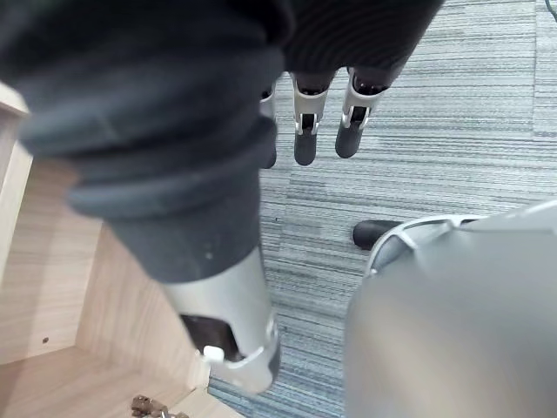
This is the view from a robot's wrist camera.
<question>Farther one, the spot at pixel [352, 288] or the spot at pixel [526, 344]?</question>
<answer>spot at pixel [352, 288]</answer>
<question>Based on this photo, what's the distance between the spot at pixel [423, 68] and the spot at pixel [385, 178]? Report lengths in millimetres. A rough figure will do. Just the number.</question>
<answer>265</answer>
<question>How far into the scene is the spot at pixel [423, 68], counting from the camera? Report lengths in millimetres. A rough figure will do. Just the number.</question>
<answer>594</answer>
<question>Find the distance between the spot at pixel [157, 264] and the camera. Report lengths in millimetres. A rough figure will do. Just the number.</question>
<answer>62</answer>
<question>Tell me the distance between the spot at pixel [157, 264] and the spot at pixel [526, 344]. Report lengths in millimetres. A rough figure will do. Just the number.</question>
<answer>151</answer>
<question>How long would a straight line from the spot at pixel [278, 184] to the spot at pixel [352, 288] be? Report lengths in millimetres. A rough figure will do. Just the number.</question>
<answer>298</answer>
<question>Looking at this photo, what's the depth of the spot at pixel [385, 178]? Report lengths in millimetres. A rough figure will do. Just the number.</question>
<answer>585</answer>
